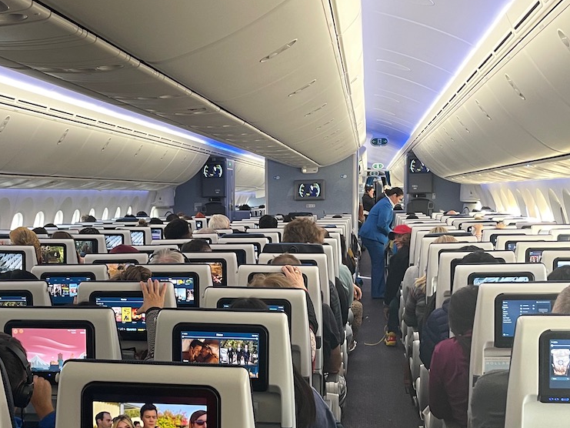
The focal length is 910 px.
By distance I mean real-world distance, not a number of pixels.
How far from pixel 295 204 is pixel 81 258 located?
21.6 meters

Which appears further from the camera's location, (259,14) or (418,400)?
(418,400)

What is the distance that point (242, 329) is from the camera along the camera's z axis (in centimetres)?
416

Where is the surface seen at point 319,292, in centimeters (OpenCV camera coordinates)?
(27, 62, 729)

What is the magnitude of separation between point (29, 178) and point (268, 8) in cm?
1362

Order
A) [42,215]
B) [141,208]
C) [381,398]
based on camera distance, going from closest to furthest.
[381,398] < [42,215] < [141,208]

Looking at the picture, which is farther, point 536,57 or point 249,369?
point 536,57

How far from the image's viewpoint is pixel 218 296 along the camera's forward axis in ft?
18.1

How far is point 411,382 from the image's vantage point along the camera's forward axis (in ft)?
31.6

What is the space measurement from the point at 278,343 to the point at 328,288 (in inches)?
181

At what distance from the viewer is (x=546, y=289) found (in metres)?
5.33

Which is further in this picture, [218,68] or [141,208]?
[141,208]

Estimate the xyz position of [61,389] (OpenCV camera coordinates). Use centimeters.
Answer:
(-75, 58, 297)

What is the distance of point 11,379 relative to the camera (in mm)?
3909

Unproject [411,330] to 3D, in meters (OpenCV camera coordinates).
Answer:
(1.53, 1.42, 11.18)

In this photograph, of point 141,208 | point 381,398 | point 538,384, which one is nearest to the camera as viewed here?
point 538,384

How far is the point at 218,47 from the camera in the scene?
7645mm

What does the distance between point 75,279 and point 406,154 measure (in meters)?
33.6

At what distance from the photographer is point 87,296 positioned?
638cm

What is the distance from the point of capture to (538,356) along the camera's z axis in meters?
3.89

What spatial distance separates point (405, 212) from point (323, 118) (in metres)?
21.3

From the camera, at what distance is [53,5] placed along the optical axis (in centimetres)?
537

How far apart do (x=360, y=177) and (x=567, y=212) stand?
14.0m
